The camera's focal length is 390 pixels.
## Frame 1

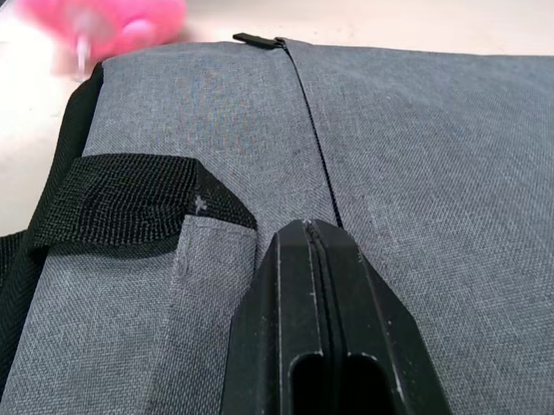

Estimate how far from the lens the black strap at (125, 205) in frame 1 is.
Approximately 0.106 meters.
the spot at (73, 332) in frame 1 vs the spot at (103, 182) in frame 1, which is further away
The spot at (103, 182) in frame 1.
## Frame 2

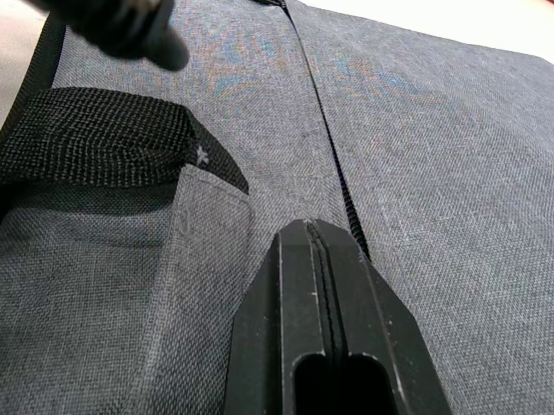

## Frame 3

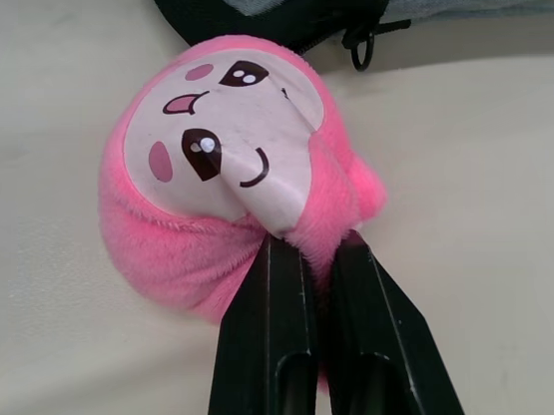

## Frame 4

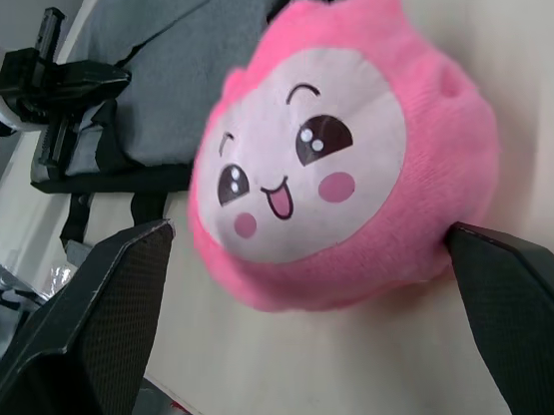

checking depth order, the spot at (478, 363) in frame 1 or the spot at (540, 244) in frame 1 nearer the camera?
The spot at (478, 363) in frame 1.
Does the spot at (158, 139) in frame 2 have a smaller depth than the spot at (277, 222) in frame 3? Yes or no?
No.
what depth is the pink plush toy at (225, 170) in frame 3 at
Approximately 0.078 meters.
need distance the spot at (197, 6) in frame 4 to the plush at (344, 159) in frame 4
Approximately 0.180 meters.
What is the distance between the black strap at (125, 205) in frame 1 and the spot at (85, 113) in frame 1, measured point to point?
Approximately 0.065 meters.
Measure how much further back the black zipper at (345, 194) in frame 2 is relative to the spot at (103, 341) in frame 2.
Approximately 0.038 meters.
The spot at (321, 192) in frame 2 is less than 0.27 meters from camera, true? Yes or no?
Yes.
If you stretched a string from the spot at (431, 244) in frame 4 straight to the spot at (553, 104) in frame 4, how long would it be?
Approximately 0.056 meters.
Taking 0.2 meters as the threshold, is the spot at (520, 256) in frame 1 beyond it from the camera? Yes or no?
No.
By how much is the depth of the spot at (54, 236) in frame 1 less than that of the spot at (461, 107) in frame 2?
0.053 meters.
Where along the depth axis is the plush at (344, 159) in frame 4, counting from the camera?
Approximately 0.093 meters.
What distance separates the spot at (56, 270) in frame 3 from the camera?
Approximately 0.118 meters.
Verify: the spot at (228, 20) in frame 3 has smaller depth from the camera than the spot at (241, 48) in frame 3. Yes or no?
No.
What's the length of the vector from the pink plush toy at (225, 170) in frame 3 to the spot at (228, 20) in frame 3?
Approximately 0.081 meters.
